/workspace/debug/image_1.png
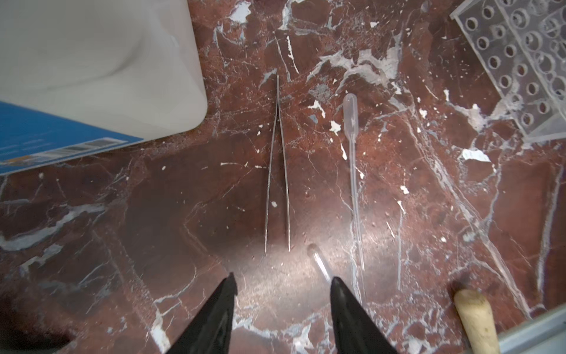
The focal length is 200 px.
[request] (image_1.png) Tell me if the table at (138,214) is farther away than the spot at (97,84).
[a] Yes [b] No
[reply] a
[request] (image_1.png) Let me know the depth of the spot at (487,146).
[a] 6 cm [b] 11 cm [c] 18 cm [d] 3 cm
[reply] c
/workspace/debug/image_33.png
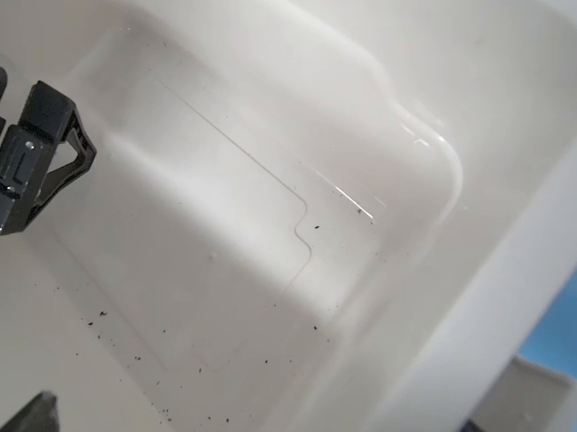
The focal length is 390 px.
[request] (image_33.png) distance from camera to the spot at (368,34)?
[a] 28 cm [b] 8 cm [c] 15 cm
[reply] c
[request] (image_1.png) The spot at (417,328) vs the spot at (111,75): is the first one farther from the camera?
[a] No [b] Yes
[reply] b
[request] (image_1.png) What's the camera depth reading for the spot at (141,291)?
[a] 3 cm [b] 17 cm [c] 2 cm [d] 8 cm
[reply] b
